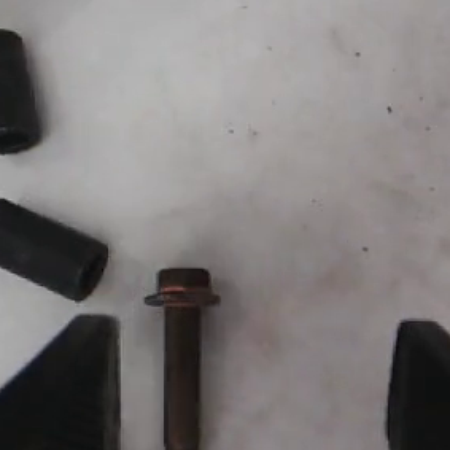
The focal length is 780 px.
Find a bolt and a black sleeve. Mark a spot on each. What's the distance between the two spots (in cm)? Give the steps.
Bolt: pixel (182, 438), depth ≈ 20.0 cm
Black sleeve: pixel (42, 248), depth ≈ 21.2 cm
Offset in the image plane ≈ 6.1 cm
Depth offset = 21.2 - 20.0 = 1.2 cm
Distance = √(offset in the image plane² + depth offset²) = √(6.1² + 1.2²) = 6.2 cm
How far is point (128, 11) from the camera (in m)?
0.253
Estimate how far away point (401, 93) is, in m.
0.239
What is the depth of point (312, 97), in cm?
24.0
